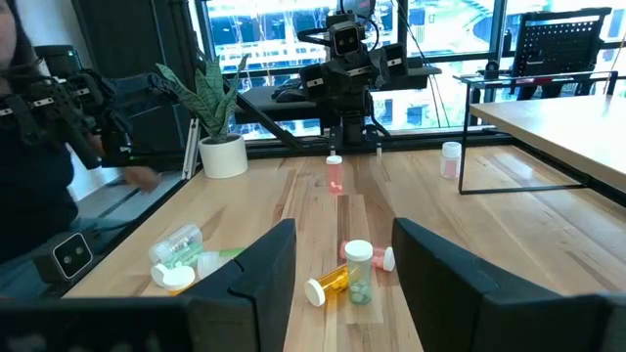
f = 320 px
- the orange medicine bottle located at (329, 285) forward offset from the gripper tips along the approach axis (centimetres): 17.1
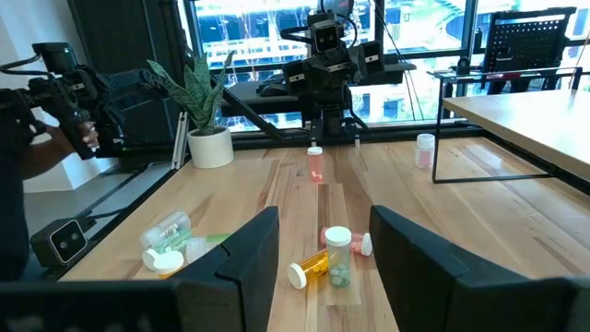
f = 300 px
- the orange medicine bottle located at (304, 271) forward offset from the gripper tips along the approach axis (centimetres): 16.6
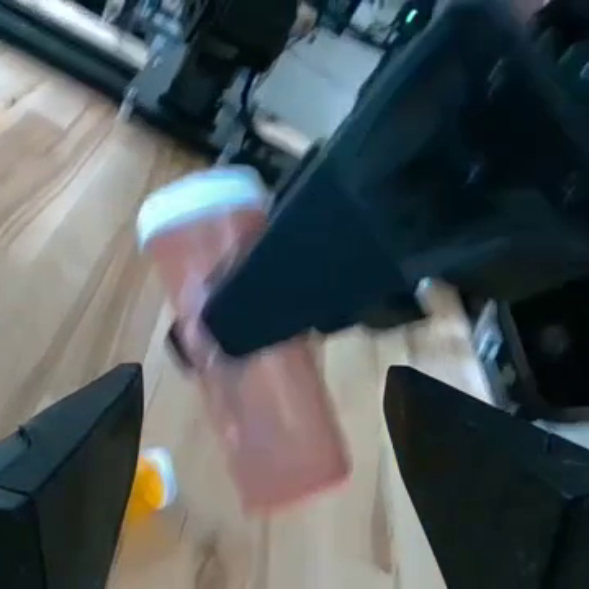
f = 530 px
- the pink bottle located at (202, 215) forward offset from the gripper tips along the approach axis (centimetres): 1.2
